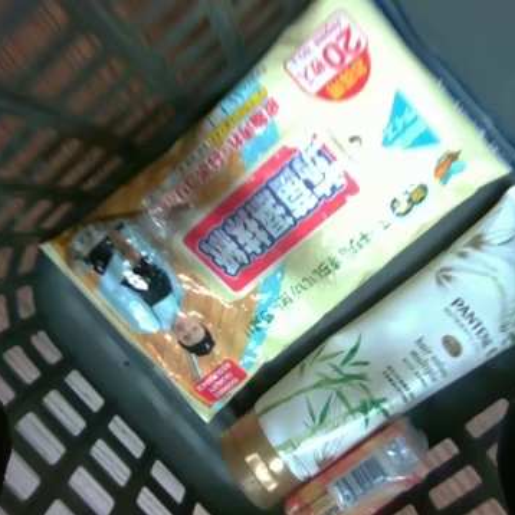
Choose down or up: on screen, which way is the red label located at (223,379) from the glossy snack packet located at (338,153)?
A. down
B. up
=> A. down
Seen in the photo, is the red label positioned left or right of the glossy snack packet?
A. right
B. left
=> B. left
